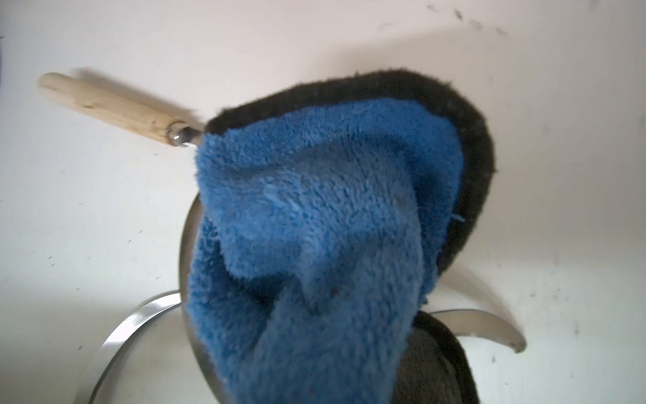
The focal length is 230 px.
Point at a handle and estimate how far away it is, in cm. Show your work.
Pixel: (79, 96)
Endpoints: (106, 122), (116, 94)
Span in pixels = sqrt((116 - 106)^2 + (122 - 94)^2) = 30 px
Real span ≈ 2.3 cm
Depth = focal length * real span / span in pixels = 230 * 2.3 / 30 = 17.6 cm
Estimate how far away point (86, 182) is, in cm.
20.2
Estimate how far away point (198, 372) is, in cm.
17.3
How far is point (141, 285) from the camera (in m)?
0.19
